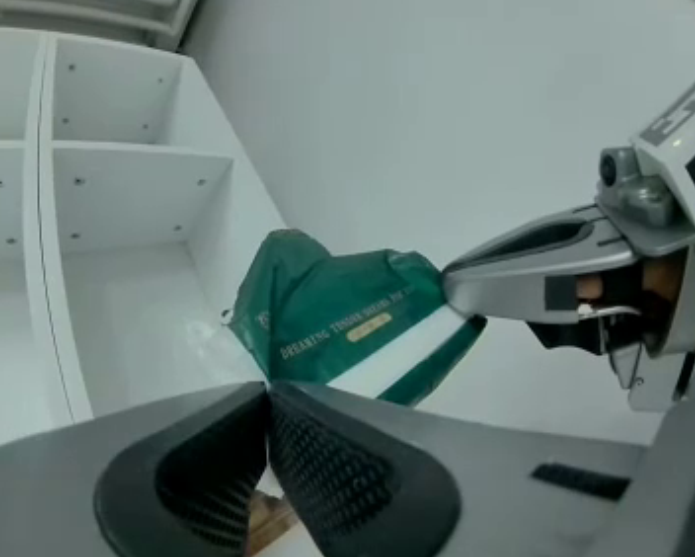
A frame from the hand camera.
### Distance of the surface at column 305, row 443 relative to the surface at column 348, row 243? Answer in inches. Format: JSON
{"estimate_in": 25.6}

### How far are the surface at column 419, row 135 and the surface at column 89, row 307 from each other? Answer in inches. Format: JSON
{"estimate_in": 26.9}

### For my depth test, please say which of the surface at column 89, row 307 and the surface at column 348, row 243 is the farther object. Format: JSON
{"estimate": "surface at column 348, row 243"}

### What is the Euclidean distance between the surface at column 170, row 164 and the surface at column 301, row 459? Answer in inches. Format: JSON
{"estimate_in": 15.4}

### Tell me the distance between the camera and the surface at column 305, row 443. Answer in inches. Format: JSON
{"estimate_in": 3.7}

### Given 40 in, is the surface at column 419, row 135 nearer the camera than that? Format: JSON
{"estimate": true}

